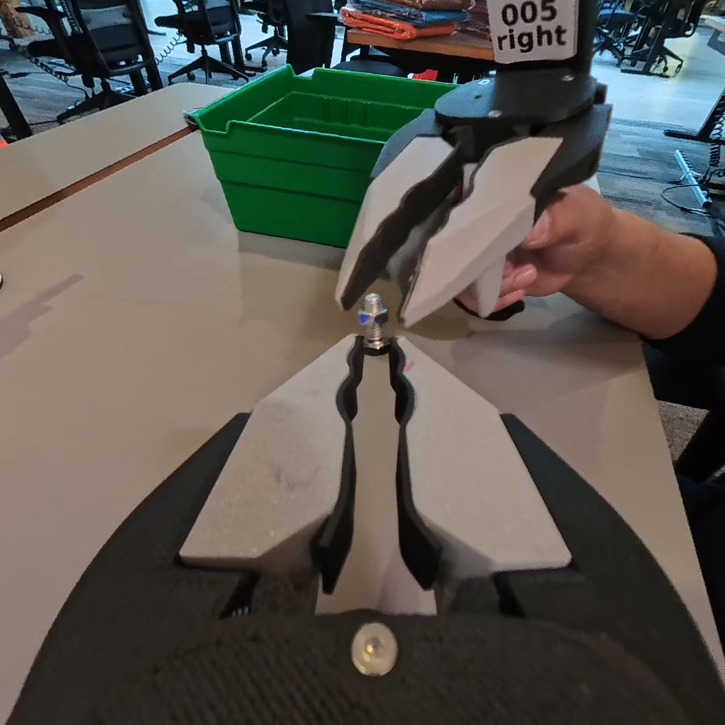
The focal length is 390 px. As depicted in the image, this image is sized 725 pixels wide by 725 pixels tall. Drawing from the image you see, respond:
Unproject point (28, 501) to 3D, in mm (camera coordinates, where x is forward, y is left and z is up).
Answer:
(210, 172, -72)

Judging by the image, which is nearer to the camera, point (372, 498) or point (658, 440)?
point (372, 498)

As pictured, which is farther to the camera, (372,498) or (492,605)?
(372,498)

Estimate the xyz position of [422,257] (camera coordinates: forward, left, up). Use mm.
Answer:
(134, -21, 36)

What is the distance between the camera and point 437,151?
0.581 feet

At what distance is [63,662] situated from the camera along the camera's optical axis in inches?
2.05

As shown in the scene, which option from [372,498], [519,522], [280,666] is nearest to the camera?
[280,666]

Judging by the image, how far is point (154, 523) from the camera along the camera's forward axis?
0.230 ft

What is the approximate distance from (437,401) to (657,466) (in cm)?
21.4

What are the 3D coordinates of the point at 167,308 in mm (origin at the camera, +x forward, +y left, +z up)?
(321, 154, 43)

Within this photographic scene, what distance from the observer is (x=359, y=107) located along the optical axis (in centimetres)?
47.0

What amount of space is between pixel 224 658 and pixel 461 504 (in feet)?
0.144

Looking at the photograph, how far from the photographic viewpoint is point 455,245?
13.4 cm

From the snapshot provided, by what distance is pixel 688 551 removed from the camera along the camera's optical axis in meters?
0.194

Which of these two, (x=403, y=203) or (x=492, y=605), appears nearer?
(x=492, y=605)

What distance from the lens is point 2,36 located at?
11.855 ft

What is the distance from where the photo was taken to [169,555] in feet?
0.212

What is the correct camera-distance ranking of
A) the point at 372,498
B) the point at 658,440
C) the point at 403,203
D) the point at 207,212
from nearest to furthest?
the point at 403,203, the point at 372,498, the point at 658,440, the point at 207,212

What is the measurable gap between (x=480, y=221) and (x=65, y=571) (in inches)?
9.32

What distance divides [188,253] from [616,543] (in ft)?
1.304

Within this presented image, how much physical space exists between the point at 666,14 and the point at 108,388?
6703 mm

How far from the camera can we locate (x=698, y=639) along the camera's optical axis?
5.1 centimetres

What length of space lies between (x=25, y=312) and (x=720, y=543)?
56.2 cm
